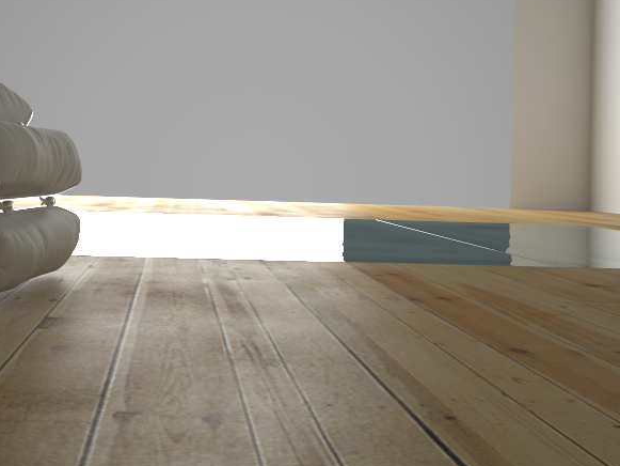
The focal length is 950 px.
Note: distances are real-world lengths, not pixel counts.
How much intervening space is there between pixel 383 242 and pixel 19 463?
2624mm

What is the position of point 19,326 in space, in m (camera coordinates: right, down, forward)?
(-0.41, 0.13, 1.32)

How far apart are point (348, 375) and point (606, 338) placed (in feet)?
1.70

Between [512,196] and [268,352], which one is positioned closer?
[268,352]

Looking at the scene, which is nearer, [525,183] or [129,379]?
[129,379]

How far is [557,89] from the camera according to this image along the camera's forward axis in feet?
25.5

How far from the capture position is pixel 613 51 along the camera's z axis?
292 inches

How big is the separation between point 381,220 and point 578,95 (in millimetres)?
3610

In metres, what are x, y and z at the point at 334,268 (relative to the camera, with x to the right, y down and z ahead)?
(0.06, 0.09, 2.31)

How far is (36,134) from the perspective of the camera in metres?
1.65

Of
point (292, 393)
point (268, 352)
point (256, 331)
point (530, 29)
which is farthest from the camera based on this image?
point (530, 29)

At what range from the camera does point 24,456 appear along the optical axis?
2.43 feet

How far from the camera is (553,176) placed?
7.81 m

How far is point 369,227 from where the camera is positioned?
4.23 meters

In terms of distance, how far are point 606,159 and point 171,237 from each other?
17.2ft

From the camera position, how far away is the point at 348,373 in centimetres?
110

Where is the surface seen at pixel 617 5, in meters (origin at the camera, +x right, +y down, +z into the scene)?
(2.37, -1.76, 7.34)

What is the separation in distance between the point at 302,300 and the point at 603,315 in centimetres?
52

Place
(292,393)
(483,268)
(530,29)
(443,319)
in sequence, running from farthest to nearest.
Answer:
1. (530,29)
2. (483,268)
3. (443,319)
4. (292,393)

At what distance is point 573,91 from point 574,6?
2.26ft

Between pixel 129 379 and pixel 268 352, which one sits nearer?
pixel 129 379

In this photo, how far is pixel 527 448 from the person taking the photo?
83 centimetres

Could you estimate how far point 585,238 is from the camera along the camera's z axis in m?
3.91
